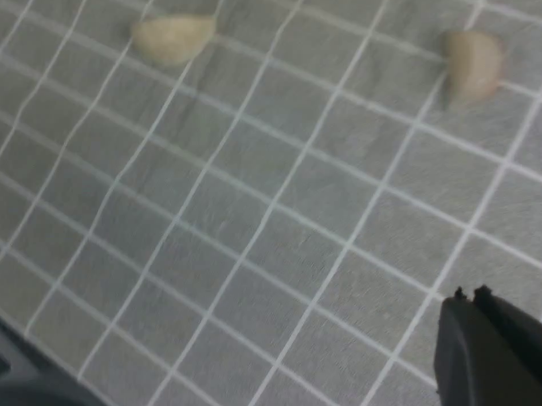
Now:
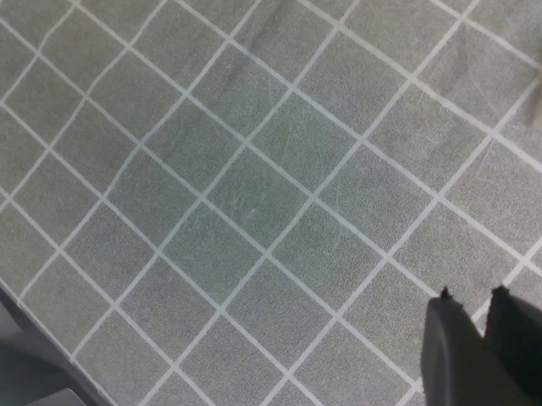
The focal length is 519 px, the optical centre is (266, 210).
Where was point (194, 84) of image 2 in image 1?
[154, 126]
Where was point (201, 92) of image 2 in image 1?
[161, 131]
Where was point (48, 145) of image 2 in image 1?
[36, 196]
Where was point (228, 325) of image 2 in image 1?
[216, 327]
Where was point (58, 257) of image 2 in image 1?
[55, 291]
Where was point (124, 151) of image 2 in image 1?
[102, 191]
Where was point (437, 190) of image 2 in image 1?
[380, 180]
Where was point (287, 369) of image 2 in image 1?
[275, 359]
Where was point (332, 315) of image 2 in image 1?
[307, 304]
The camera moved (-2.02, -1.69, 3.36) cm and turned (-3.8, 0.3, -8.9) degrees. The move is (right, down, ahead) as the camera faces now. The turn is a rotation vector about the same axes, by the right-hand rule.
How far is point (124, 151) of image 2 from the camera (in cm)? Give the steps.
Match in image 1: (102, 191)
Lens distortion: small
With the camera's turn undone = (102, 191) rotated by (3.8, -0.3, 8.9) degrees = (106, 131)
Shift in y = 131 - 151 = -20 px
Pixels from centre = 131 - 210 = -79 px
Depth = (focal length × move down - pixels from centre × move ahead) / shift = (519 × (-1.69) - (-79) × 3.36) / (-20) = (-877.11 - (-265.44)) / (-20) = -611.67 / (-20) = 30.6 cm
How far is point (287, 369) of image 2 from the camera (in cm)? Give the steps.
Match in image 1: (275, 359)
Lens distortion: small
With the camera's turn undone = (275, 359) rotated by (3.8, -0.3, 8.9) degrees = (252, 322)
Shift in y = 322 - 369 = -47 px
Pixels from centre = 322 - 210 = 112 px
Depth = (focal length × move down - pixels from centre × move ahead) / shift = (519 × (-1.69) - 112 × 3.36) / (-47) = (-877.11 - 376.32) / (-47) = -1253.43 / (-47) = 26.7 cm
